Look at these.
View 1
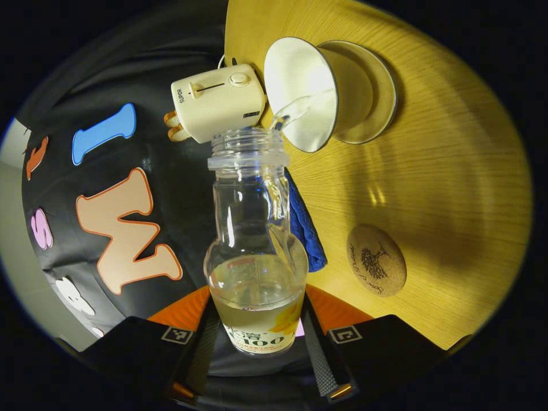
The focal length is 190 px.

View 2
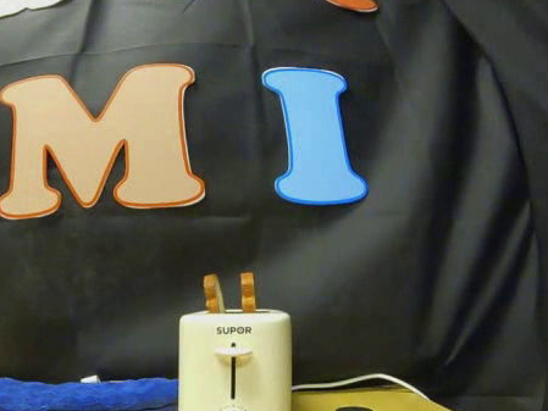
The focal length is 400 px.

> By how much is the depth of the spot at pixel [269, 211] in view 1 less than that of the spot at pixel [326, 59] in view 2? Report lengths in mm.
721 mm
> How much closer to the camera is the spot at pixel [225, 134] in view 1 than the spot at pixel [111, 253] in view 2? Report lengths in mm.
574 mm
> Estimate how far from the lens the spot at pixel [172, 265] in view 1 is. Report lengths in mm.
423 mm
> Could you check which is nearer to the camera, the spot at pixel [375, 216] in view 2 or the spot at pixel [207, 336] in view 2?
The spot at pixel [207, 336] in view 2
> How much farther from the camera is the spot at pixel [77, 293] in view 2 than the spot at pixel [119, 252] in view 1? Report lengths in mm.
262 mm
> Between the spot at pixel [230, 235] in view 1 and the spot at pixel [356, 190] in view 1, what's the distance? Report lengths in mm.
155 mm
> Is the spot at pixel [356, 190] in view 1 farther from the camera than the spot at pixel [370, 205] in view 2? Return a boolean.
False
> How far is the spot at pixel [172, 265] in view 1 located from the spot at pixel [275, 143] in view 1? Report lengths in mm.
494 mm
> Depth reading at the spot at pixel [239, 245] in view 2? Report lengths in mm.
682 mm
